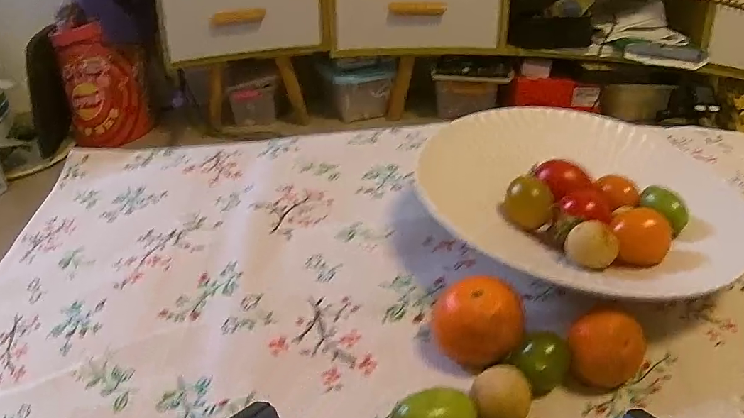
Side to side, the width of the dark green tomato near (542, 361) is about 0.024 m.
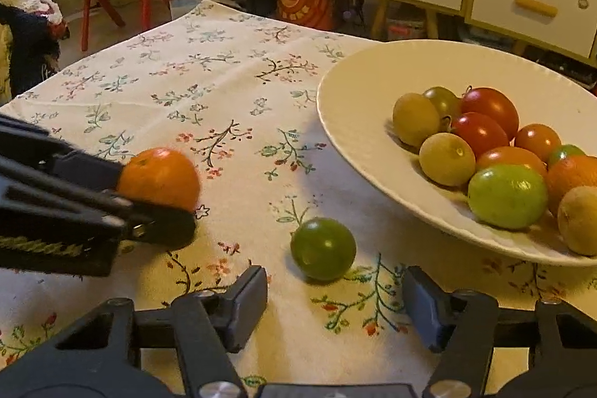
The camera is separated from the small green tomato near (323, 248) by 0.156 m.
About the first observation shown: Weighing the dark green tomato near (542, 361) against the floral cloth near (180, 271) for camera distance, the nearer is the dark green tomato.
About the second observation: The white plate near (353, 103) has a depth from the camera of 0.217 m.
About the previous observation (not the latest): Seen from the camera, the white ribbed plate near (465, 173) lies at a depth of 0.325 m.
